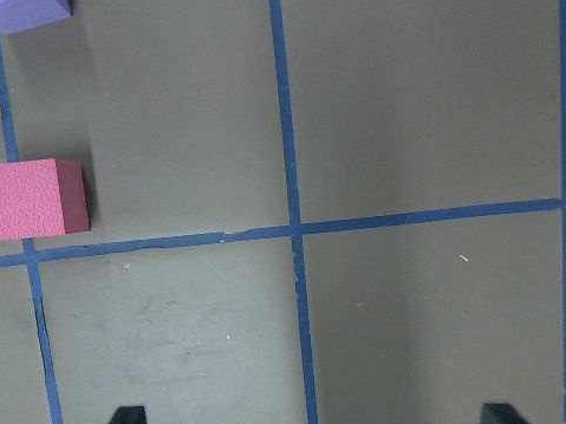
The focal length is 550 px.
remaining stroke from the gripper tips to the pinkish-red block: 28.1 centimetres
gripper centering move for the pinkish-red block: left by 20.4 centimetres, up by 4.6 centimetres
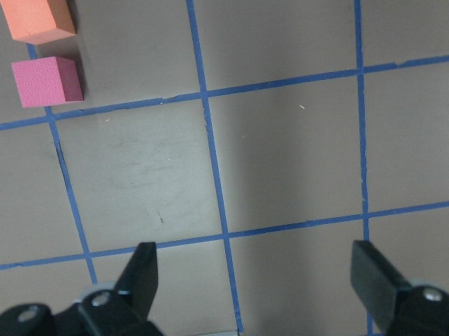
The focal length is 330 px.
remaining stroke from the gripper tips to the pinkish-red block at (47, 82): 29.6 centimetres
gripper centering move for the pinkish-red block at (47, 82): left by 26.2 centimetres, up by 9.2 centimetres
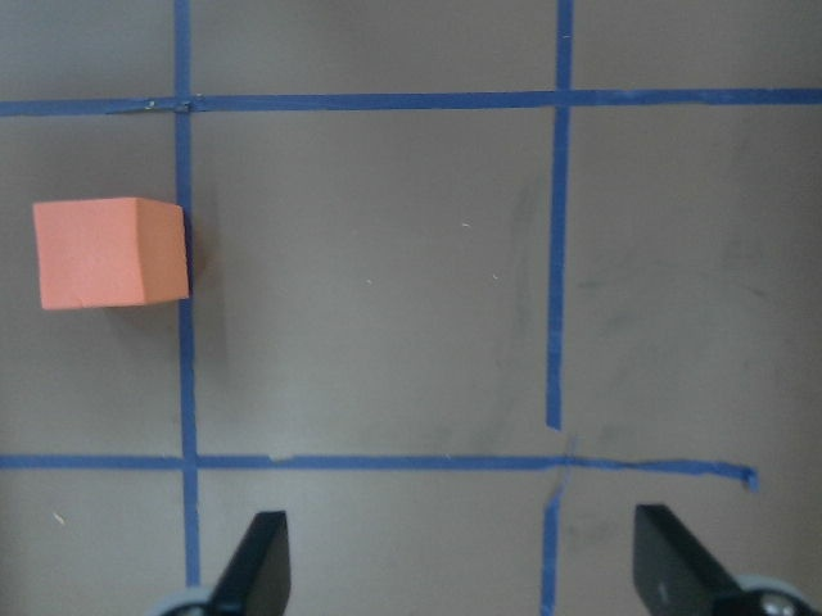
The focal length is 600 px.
remaining stroke from the gripper tips to the orange block: 17.9 centimetres
gripper centering move for the orange block: left by 18.5 centimetres, up by 7.3 centimetres
